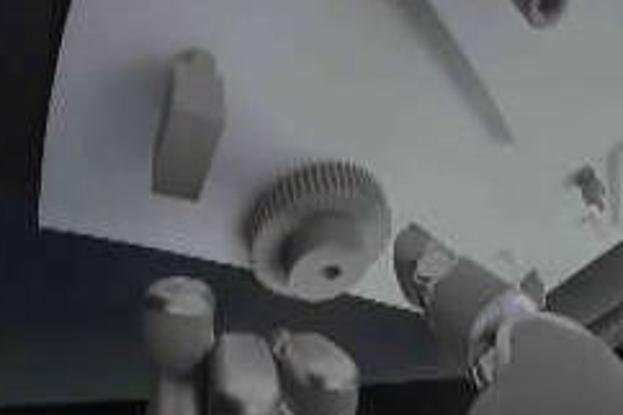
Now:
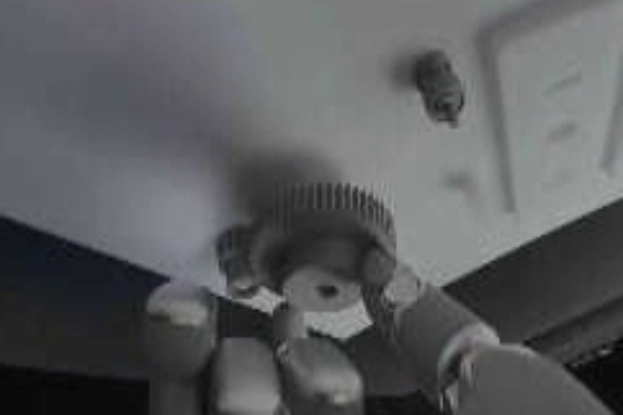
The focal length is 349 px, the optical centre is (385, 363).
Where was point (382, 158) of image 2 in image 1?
[549, 215]
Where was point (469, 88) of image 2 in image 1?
[601, 170]
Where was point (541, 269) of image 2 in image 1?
out of view
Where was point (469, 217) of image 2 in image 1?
[590, 231]
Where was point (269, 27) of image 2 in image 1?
[516, 169]
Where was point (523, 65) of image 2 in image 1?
out of view
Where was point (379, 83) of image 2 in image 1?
[558, 181]
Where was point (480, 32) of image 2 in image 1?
[610, 145]
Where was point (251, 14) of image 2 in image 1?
[510, 165]
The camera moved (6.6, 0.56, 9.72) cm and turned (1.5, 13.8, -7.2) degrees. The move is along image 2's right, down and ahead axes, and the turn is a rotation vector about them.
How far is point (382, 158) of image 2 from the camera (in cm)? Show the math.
In image 1: (549, 215)
Lens distortion: too large to triangulate
Depth: about 13.5 cm
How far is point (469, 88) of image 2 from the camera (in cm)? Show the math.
In image 1: (601, 170)
Lens distortion: too large to triangulate
Depth: about 11.2 cm
